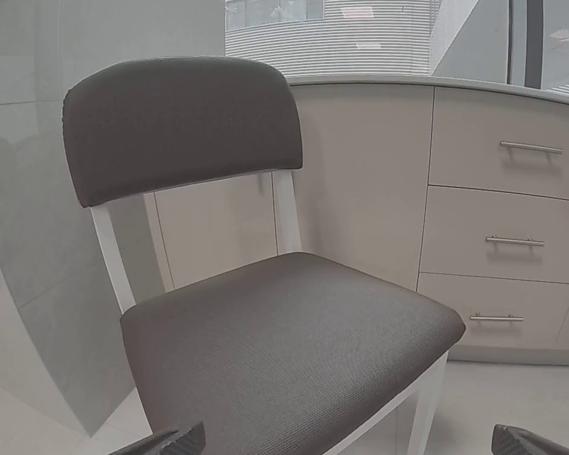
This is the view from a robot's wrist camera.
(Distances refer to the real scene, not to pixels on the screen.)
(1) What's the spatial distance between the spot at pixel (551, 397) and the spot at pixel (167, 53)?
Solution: 159.2 cm.
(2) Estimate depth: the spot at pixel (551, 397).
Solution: 59.3 cm.
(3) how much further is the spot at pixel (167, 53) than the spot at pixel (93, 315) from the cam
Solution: 21.6 cm.
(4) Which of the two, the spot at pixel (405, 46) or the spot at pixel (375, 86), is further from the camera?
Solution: The spot at pixel (405, 46).
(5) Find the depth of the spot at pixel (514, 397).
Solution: 63.1 cm.
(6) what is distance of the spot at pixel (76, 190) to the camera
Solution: 41.0 cm.
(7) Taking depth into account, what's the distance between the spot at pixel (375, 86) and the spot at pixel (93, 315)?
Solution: 86.8 cm.
